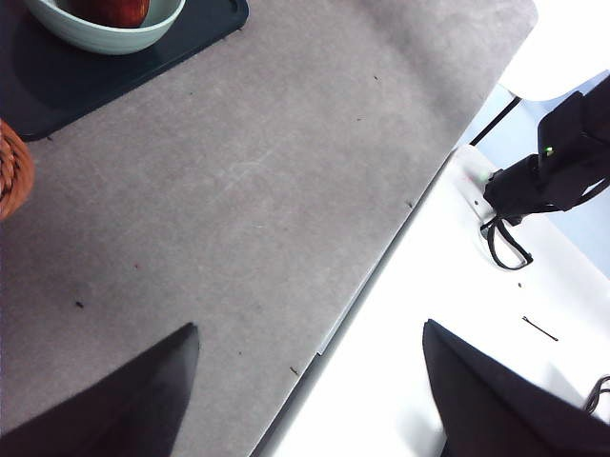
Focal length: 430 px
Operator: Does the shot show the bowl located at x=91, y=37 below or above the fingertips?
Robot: above
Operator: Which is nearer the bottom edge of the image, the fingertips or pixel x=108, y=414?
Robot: pixel x=108, y=414
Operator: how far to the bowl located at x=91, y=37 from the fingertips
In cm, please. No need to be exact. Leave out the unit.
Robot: 29
